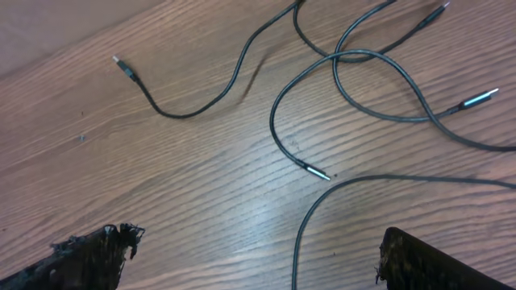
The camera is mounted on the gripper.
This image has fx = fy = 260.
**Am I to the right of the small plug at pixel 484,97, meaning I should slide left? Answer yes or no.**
No

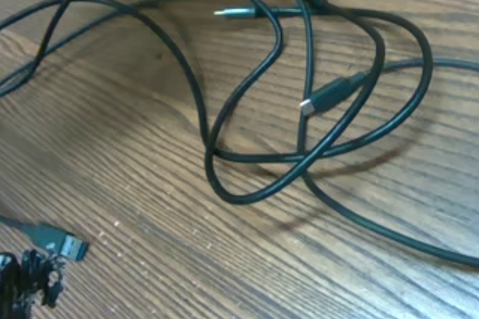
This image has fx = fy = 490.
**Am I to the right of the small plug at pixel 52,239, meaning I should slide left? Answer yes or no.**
Yes

